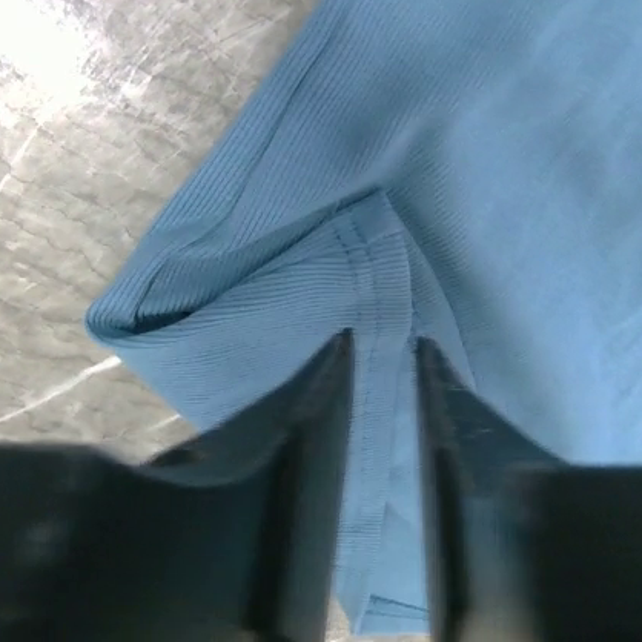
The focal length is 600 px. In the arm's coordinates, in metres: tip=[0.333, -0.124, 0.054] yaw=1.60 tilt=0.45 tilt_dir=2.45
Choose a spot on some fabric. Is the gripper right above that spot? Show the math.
Fabric: at (575, 143)
Where the gripper would land: (351, 275)
Gap right in the picture ≈ 0.072 m
Gap up in the picture ≈ 0.033 m
Picture right, in the arm's axes = (cos(yaw), sin(yaw)) = (cos(1.60), sin(1.60)) = (-0.029, 1.000)
Picture up, in the arm's axes = (-sin(yaw), cos(yaw)) = (-1.000, -0.029)
Move = gap right × picture right + gap up × picture up = 0.072 × (-0.029, 1.000) + 0.033 × (-1.000, -0.029) = (-0.035, 0.071) m
New position = tip + move = (0.333, -0.124) + (-0.035, 0.071) = (0.298, -0.053) m
Length of the move = √((-0.035)² + 0.071²) = 0.079 m
Lined up (within 0.02 m)? 0.079 ≥ 0.02, so no
